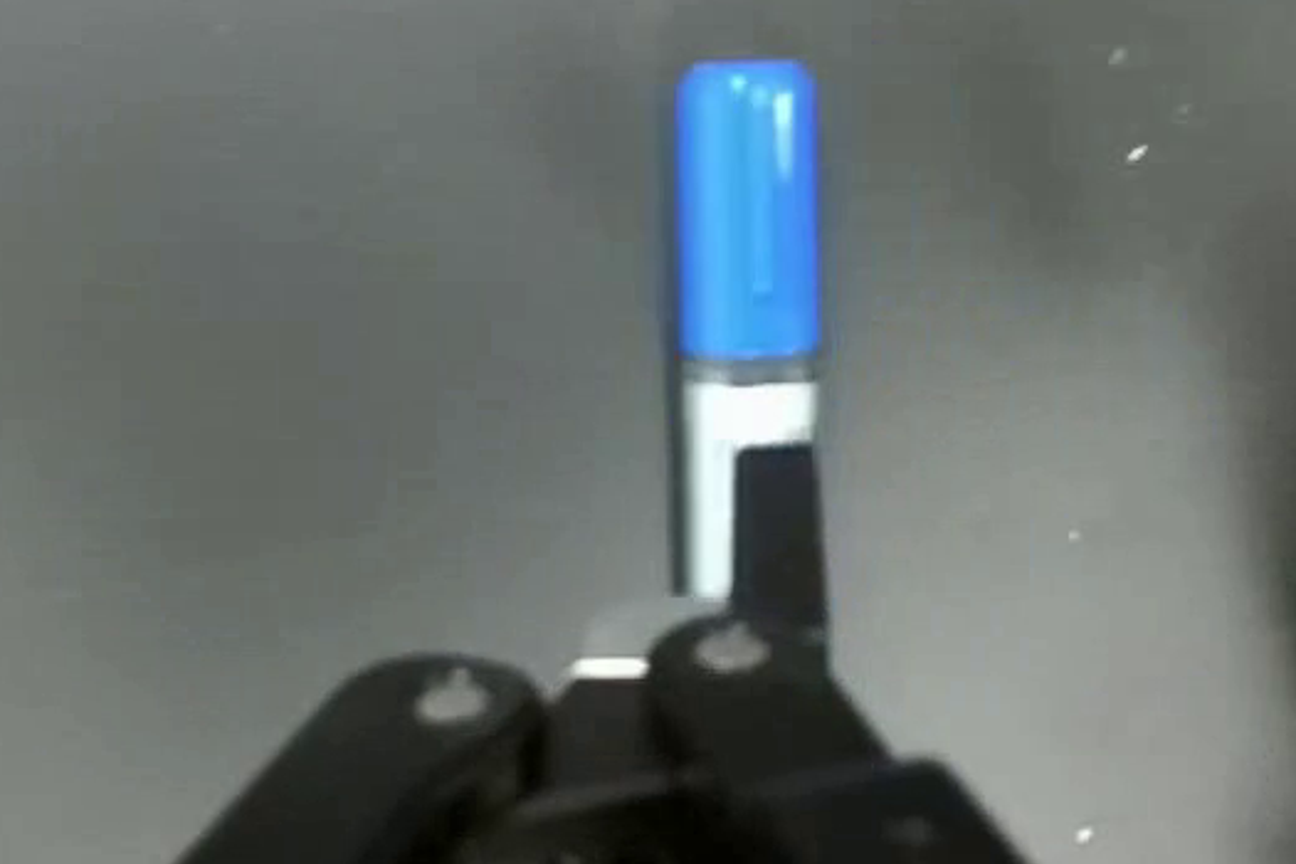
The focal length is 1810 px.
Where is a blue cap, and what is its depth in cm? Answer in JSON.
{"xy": [746, 102], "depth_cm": 22.8}
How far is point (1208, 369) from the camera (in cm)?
25.3
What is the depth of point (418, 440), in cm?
24.6
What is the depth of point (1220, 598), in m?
0.26
